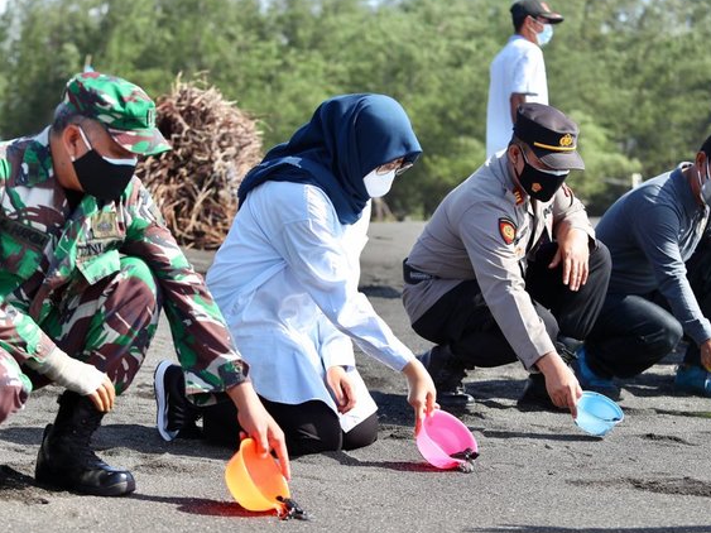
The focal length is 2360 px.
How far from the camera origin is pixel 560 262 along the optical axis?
839 centimetres

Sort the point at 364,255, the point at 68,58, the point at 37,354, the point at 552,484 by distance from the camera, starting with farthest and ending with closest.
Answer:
the point at 68,58 → the point at 364,255 → the point at 552,484 → the point at 37,354

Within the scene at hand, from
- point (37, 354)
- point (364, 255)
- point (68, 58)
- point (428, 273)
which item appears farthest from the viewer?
point (68, 58)

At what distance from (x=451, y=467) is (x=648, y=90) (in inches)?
2087

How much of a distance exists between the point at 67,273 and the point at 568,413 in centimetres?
357

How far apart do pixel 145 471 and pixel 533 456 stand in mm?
1491

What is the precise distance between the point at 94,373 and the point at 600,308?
3.67 m

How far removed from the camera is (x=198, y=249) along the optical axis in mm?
19067

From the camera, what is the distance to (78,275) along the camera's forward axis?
5682 mm

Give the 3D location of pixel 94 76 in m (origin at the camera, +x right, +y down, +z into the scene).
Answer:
(-0.60, -0.44, 5.44)

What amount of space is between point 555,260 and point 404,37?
162ft

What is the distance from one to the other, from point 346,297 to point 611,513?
1195 millimetres

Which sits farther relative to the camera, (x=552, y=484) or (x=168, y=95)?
(x=168, y=95)

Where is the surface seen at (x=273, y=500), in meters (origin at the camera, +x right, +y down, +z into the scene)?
(-0.20, 0.57, 5.70)

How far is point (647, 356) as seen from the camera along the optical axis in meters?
9.13

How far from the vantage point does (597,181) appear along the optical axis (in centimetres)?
5076

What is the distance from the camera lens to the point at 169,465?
6.69 metres

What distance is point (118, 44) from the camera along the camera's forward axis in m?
60.7

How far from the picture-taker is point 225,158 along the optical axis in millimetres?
19238

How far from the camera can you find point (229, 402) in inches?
286

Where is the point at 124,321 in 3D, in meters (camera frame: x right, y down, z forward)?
(-0.57, 0.14, 5.80)

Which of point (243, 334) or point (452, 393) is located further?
point (452, 393)

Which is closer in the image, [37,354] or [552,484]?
[37,354]
